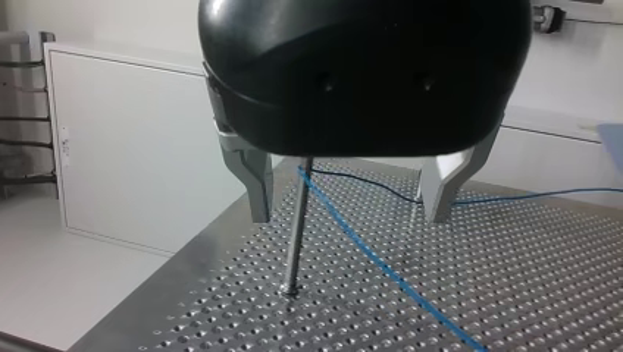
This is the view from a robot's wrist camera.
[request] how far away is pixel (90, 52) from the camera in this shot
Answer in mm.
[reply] roughly 1448 mm
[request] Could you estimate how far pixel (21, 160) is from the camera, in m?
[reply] roughly 1.922 m
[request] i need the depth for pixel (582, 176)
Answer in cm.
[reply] roughly 121.0 cm
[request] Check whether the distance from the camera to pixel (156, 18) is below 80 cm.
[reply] no
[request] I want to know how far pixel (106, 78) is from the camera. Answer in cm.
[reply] roughly 145.2 cm
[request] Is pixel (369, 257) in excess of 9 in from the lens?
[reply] yes
